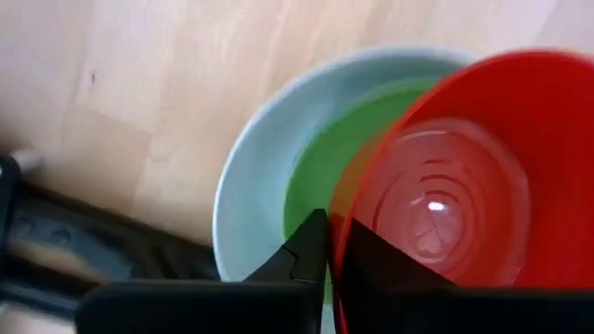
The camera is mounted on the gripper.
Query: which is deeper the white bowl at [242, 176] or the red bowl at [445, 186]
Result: the white bowl
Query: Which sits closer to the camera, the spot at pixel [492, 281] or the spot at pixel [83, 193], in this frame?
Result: the spot at pixel [492, 281]
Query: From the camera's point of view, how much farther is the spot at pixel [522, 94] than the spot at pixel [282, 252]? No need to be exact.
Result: about 32 mm
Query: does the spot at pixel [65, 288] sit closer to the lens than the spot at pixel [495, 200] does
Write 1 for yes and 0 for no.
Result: 0
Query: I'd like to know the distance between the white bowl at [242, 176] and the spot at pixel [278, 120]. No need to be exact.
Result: about 33 mm
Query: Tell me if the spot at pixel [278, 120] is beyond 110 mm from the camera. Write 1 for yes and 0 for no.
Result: 1
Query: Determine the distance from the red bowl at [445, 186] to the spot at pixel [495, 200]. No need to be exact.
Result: about 25 mm
